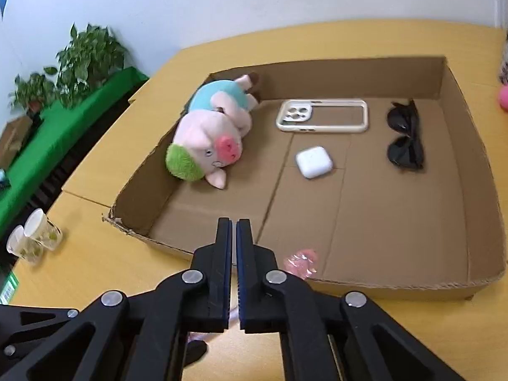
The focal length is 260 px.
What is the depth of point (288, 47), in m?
0.682
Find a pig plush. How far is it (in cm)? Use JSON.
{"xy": [209, 139], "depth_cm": 34.9}
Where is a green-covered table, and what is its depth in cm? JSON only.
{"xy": [63, 118], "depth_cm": 113.0}
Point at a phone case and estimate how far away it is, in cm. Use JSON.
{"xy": [322, 116], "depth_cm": 41.0}
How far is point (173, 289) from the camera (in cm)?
7.1
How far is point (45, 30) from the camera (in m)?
1.247
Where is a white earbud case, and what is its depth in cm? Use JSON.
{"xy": [314, 162], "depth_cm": 33.1}
